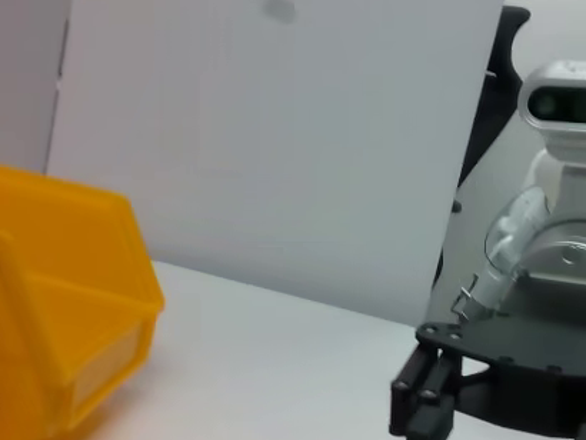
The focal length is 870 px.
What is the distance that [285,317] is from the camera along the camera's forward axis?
75.1 cm

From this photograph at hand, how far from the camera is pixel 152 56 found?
851 mm

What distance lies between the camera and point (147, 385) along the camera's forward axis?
56.0 cm

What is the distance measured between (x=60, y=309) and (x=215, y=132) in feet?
1.193

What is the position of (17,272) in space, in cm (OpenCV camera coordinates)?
(-12.1, 2.3, 39.2)

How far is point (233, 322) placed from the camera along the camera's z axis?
0.712 meters

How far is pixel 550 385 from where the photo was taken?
13.41 inches

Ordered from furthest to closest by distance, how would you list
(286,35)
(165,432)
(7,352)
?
1. (286,35)
2. (165,432)
3. (7,352)

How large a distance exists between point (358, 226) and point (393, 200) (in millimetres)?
43

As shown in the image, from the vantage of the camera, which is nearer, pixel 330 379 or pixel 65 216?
pixel 65 216

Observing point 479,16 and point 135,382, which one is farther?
point 479,16

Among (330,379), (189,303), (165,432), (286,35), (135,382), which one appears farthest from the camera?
(286,35)

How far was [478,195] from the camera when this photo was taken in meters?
2.673

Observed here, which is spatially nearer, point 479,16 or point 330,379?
point 330,379

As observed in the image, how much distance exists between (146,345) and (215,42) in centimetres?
40.4

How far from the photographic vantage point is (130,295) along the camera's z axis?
524mm

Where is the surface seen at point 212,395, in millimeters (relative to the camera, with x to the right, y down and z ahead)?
(-52, 113, 561)

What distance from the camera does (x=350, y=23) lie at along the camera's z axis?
82.0 cm

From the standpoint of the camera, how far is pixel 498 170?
2.645 metres

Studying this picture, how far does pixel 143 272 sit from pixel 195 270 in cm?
36.1

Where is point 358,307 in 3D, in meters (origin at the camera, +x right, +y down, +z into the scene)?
(0.065, 0.088, 0.865)

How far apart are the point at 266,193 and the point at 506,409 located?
1.733ft

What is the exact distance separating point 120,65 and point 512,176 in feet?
6.453
